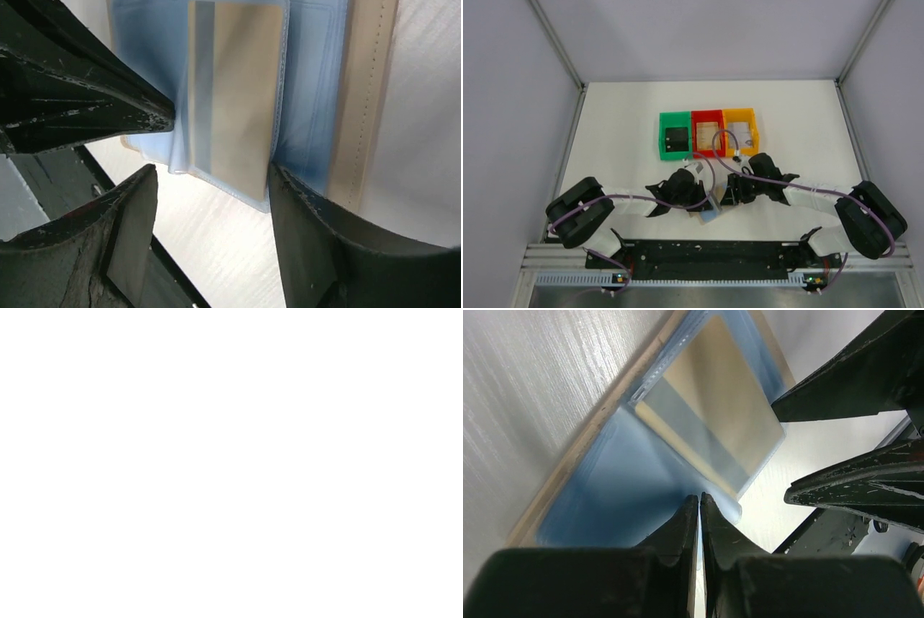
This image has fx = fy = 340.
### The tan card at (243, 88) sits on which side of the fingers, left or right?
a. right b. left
a

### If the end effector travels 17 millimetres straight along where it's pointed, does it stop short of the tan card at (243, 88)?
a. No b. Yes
b

